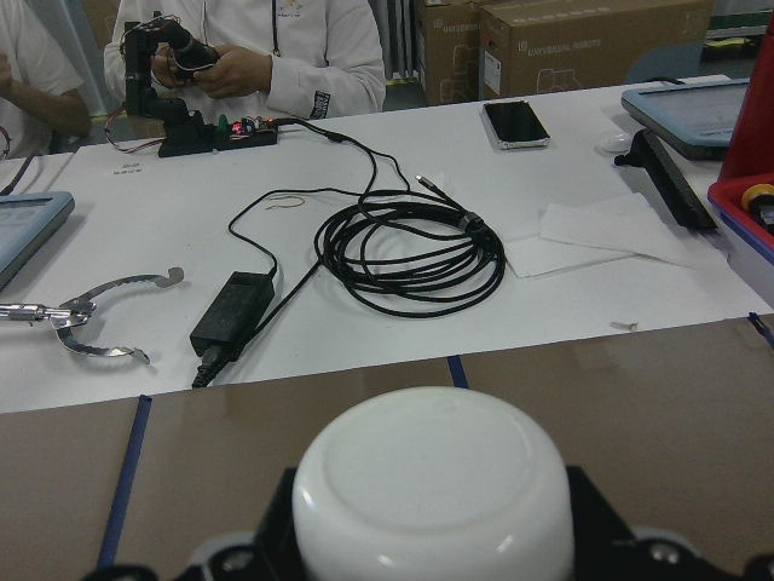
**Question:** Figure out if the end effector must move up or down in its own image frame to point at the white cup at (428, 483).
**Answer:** Up

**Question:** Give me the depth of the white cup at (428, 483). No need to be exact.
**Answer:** 11 centimetres

